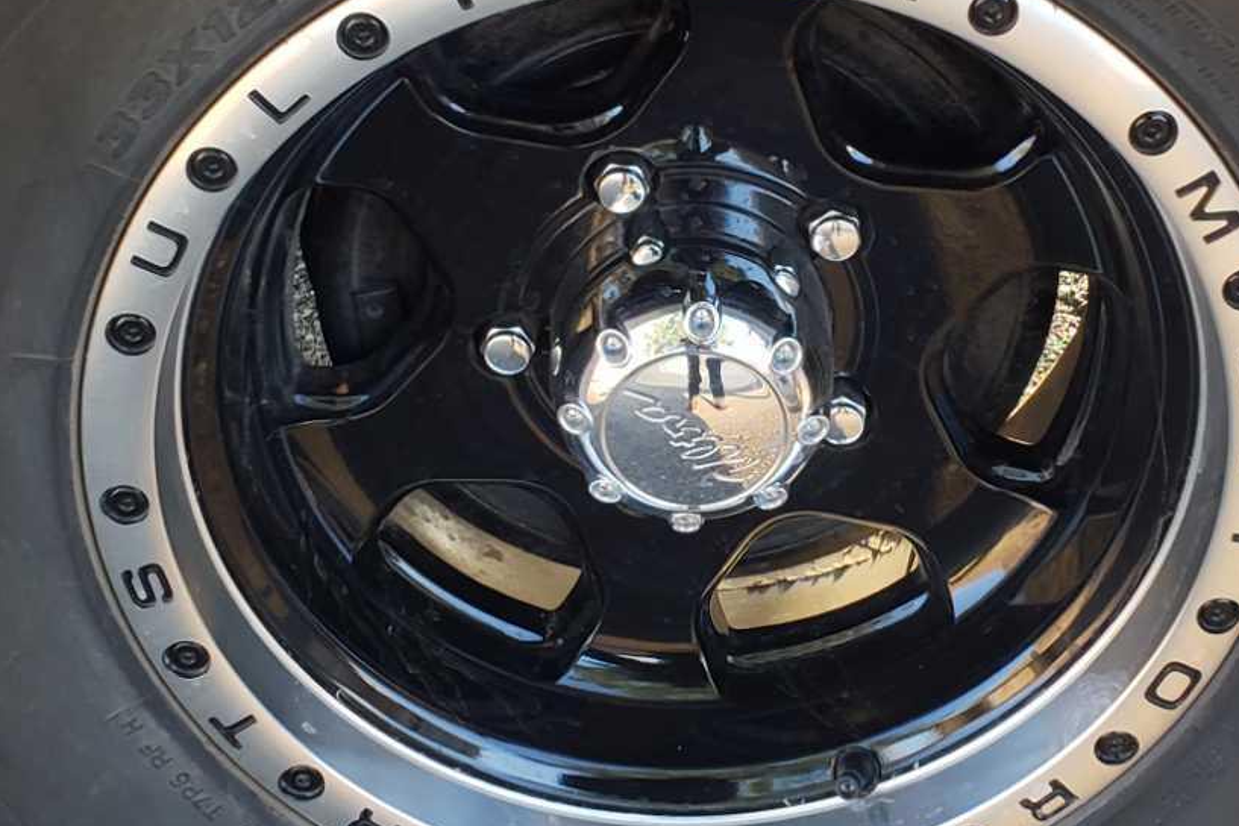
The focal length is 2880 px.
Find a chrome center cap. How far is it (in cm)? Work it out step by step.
Location: (692, 409)
Edges: (558, 406), (816, 409)
Apparent size = √((816 - 558)² + (409 - 406)²) = 258 px
Physical size ≈ 8.9 cm
Distance from the camera = focal length × physical size / apparent size = 2880 × 8.9 / 258 = 99.3 cm
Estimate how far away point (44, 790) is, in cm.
98.7
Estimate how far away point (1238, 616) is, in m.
0.98
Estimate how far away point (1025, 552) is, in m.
1.08
